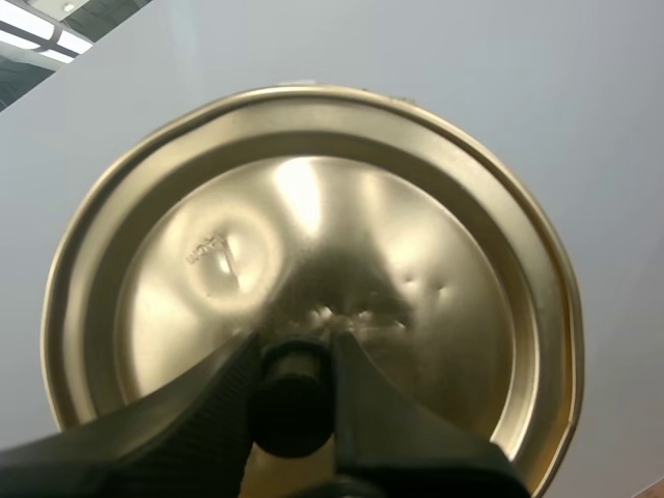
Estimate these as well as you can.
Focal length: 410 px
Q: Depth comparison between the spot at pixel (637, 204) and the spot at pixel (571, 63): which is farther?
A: The spot at pixel (637, 204)
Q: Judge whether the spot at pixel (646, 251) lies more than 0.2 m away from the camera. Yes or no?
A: Yes
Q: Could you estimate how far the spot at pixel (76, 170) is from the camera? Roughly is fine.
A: 0.37 m
